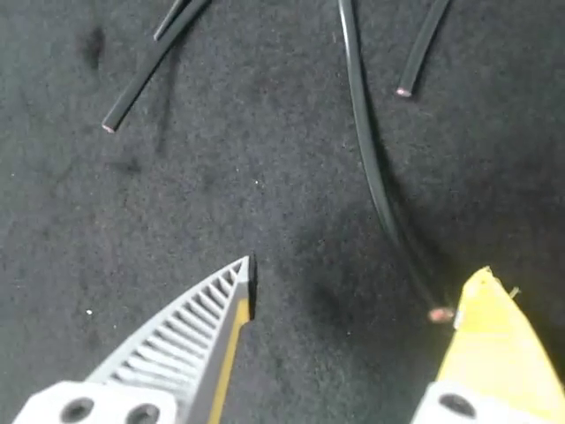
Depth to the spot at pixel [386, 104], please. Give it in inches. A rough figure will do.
~6 inches
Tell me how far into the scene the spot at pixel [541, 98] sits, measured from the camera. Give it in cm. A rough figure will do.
~13 centimetres
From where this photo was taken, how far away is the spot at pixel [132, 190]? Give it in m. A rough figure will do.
~0.17 metres
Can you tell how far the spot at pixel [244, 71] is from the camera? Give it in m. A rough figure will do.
~0.16 metres
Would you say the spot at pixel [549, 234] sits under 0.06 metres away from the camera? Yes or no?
no
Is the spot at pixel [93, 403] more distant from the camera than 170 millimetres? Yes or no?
no
